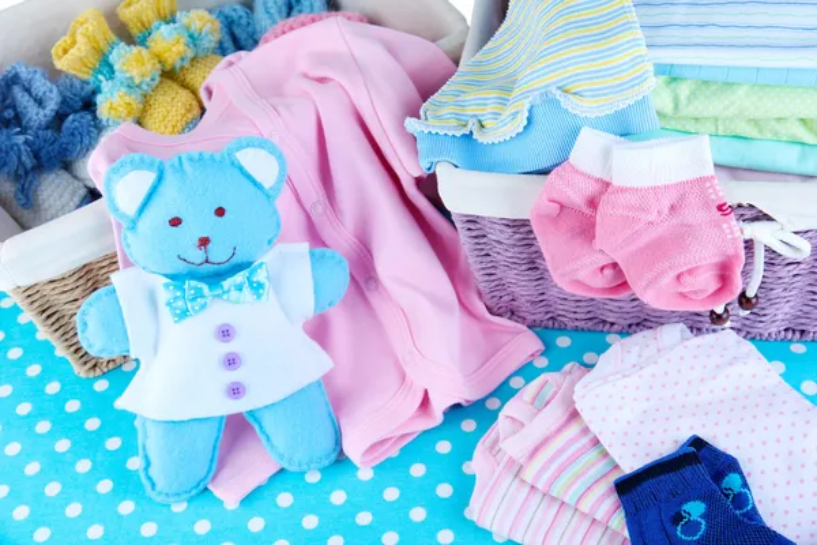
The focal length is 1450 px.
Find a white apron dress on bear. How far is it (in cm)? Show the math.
Pixel: (221, 342)
Endpoints: (139, 364), (311, 315)
Size in pixels = sqrt((311 - 139)^2 + (364 - 315)^2) = 179 px
Actual size ≈ 11.7 cm
Depth = focal length * actual size / size in pixels = 1450 * 11.7 / 179 = 94.8 cm
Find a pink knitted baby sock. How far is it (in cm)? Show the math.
Pixel: (671, 225)
Endpoints: (640, 143), (703, 309)
Size in pixels = sqrt((703 - 640)^2 + (309 - 143)^2) = 178 px
Actual size ≈ 10.7 cm
Depth = focal length * actual size / size in pixels = 1450 * 10.7 / 178 = 87.2 cm
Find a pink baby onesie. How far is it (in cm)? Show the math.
Pixel: (360, 218)
Endpoints: (294, 34), (413, 435)
Size in pixels = sqrt((413 - 294)^2 + (435 - 34)^2) = 418 px
Actual size ≈ 29.5 cm
Depth = focal length * actual size / size in pixels = 1450 * 29.5 / 418 = 102.3 cm
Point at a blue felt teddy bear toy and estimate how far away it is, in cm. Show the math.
Pixel: (215, 314)
Endpoints: (194, 153), (204, 485)
Size in pixels = sqrt((204 - 194)^2 + (485 - 153)^2) = 332 px
Actual size ≈ 21.6 cm
Depth = focal length * actual size / size in pixels = 1450 * 21.6 / 332 = 94.3 cm
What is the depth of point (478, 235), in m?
0.979
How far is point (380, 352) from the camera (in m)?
1.028
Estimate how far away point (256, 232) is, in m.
0.923
